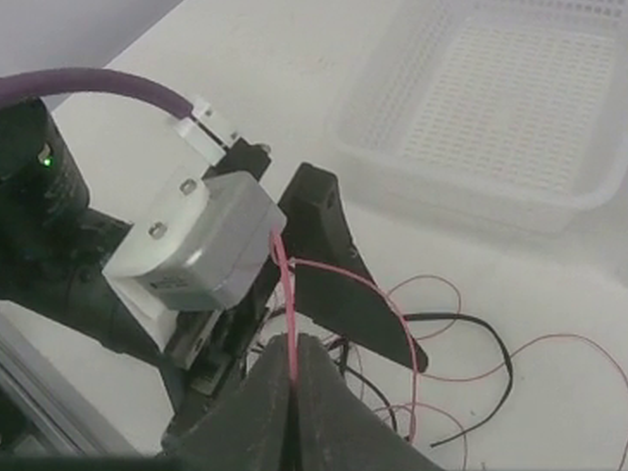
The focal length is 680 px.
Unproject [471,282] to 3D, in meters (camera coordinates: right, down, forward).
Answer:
(0.148, 0.044, 0.635)

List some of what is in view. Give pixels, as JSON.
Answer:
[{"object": "red cable", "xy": [288, 297]}]

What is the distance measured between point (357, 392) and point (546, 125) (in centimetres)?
34.8

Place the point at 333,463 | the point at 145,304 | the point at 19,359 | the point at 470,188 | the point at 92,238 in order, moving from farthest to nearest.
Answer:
the point at 19,359 > the point at 470,188 > the point at 92,238 > the point at 145,304 > the point at 333,463

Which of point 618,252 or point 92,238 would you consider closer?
point 92,238

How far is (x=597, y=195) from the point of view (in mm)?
542

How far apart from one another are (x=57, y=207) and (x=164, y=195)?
59 millimetres

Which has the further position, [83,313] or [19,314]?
[19,314]

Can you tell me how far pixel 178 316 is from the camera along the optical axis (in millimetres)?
254

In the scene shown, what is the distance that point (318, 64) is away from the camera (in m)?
0.844

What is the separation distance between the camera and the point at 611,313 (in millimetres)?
592

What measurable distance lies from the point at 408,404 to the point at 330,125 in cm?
26.6

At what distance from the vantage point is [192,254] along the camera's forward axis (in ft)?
0.697

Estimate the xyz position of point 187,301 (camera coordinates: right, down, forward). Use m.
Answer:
(-0.044, 0.023, 0.234)

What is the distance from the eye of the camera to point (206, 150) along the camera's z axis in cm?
23.6

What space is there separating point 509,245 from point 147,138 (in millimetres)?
450

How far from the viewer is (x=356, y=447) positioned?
0.082 meters

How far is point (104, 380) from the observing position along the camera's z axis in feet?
2.120
